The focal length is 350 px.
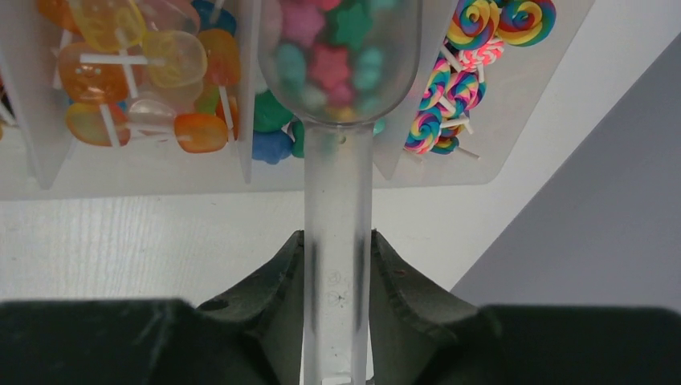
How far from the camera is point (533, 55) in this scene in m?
0.174

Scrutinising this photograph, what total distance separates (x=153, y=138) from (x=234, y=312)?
120 millimetres

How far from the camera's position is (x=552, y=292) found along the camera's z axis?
1.225 feet

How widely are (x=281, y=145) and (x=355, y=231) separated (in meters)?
0.066

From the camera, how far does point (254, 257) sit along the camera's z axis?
261mm

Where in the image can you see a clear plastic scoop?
(337, 160)

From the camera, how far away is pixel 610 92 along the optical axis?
11.25 inches

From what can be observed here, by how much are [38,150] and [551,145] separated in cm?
34.4

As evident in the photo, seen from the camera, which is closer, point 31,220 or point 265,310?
point 265,310

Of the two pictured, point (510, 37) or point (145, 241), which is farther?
point (145, 241)

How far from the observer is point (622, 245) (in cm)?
32.9

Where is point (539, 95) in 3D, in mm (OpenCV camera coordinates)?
(103, -52, 179)

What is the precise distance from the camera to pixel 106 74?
0.416ft

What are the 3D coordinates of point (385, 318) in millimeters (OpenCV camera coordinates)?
(10, 29, 80)

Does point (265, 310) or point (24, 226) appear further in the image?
point (24, 226)

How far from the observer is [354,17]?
104mm

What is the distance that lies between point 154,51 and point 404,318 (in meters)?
0.132

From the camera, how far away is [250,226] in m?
0.240
